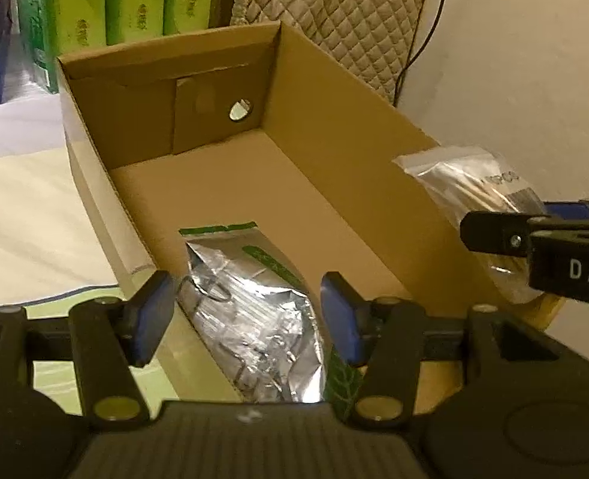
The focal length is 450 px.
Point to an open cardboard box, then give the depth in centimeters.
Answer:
(382,129), 33.9 centimeters

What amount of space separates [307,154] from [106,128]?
190mm

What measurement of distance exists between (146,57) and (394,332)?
0.313 meters

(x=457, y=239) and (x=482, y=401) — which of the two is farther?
(x=457, y=239)

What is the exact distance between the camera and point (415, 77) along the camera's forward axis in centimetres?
85.4

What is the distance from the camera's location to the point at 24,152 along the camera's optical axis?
37.8cm

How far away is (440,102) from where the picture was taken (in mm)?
819

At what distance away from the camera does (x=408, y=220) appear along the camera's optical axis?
353mm

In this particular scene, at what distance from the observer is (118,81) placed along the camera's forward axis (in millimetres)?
322

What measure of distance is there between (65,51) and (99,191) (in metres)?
0.281

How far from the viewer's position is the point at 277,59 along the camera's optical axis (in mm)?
407

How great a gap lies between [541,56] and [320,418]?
2.406ft

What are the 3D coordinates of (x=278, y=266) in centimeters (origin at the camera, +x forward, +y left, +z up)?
(32.8, 1.2, -2.0)

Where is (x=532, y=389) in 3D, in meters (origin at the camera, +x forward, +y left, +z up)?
(0.065, -0.040, -0.027)

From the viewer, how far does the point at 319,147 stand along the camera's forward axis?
1.347ft

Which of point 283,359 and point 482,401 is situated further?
point 283,359

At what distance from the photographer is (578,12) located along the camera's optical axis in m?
0.512

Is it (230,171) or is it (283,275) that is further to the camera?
(230,171)
